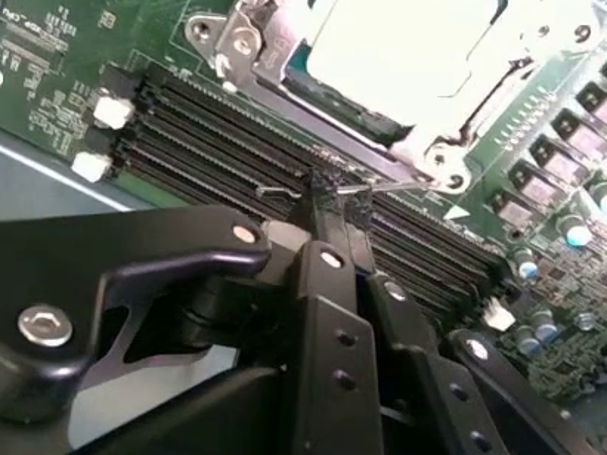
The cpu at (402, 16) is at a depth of 0.163 meters.
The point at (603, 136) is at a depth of 0.186 meters.
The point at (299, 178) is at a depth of 0.197 meters.
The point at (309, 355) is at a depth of 0.083 meters.
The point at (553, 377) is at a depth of 0.247 meters.
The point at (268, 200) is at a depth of 0.201 meters.
